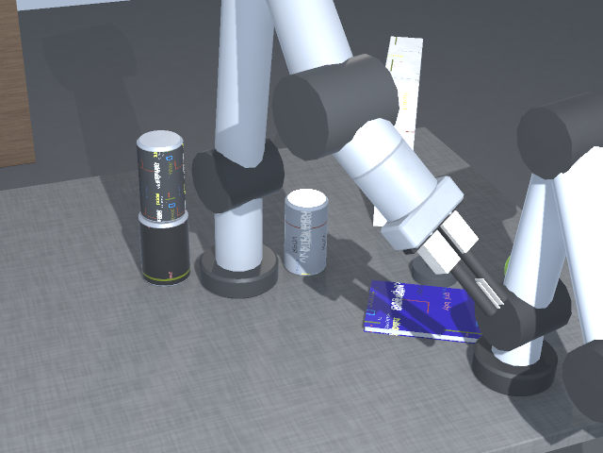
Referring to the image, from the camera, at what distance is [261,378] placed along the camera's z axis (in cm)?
135.2

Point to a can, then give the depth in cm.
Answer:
(165, 251), 150.1 cm

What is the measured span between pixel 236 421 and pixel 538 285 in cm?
41.5

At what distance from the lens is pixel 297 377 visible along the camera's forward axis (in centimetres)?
135.6

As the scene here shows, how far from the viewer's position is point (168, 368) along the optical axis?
53.80 inches

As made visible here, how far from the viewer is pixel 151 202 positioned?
146.5 centimetres

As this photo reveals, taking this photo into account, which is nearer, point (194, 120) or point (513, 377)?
point (513, 377)

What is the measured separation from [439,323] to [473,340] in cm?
5.5

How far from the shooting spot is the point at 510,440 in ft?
4.131

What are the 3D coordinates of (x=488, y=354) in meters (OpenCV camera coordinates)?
(0.249, 0.170, 1.352)

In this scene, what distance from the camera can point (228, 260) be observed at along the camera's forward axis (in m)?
1.508

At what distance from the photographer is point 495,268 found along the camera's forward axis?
160.4 cm

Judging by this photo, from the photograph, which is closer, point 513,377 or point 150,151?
point 513,377

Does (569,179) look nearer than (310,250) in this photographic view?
Yes

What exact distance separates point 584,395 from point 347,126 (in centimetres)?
38.4

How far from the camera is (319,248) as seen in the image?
1.552 meters

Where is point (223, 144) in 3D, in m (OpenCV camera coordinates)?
(-0.108, -0.114, 1.413)

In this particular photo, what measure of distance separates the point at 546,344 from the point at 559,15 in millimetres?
4624
